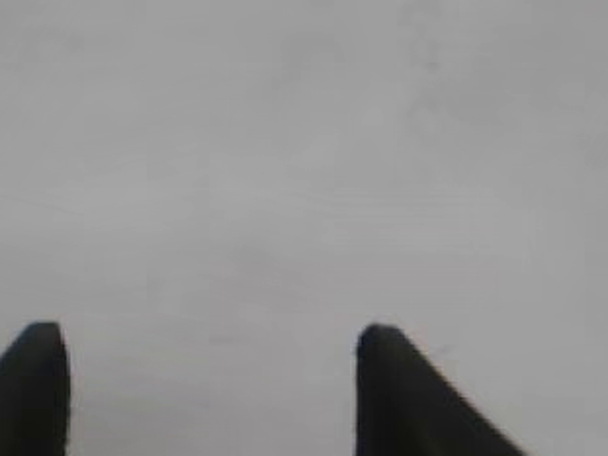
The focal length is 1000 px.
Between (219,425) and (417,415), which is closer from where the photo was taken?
(417,415)

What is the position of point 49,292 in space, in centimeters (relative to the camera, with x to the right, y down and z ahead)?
(-9.6, 2.5, 37.8)

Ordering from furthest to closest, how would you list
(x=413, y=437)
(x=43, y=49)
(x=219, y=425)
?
(x=43, y=49) > (x=219, y=425) > (x=413, y=437)

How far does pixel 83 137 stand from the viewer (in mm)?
418

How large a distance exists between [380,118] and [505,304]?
9.8cm

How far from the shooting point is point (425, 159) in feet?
1.400

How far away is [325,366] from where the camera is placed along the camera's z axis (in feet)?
1.219

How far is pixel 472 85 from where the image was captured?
452 mm

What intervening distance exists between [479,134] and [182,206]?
0.132m

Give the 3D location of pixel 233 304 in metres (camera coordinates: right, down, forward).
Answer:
(-0.027, 0.029, 0.382)

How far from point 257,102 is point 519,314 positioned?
0.460 feet

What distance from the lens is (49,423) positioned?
4.19 inches

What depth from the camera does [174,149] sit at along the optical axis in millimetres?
419

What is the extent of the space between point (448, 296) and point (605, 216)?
7.7 cm

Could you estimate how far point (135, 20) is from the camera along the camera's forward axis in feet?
1.505

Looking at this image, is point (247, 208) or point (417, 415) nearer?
point (417, 415)

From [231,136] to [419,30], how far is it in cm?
10.9

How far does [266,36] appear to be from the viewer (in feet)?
1.507

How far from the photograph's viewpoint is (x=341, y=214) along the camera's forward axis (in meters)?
0.409

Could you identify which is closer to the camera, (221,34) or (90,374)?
(90,374)

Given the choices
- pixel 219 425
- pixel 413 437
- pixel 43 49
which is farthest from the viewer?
pixel 43 49

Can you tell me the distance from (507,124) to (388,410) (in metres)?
0.351

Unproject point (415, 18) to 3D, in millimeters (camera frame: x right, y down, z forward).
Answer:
(53, -99, 473)
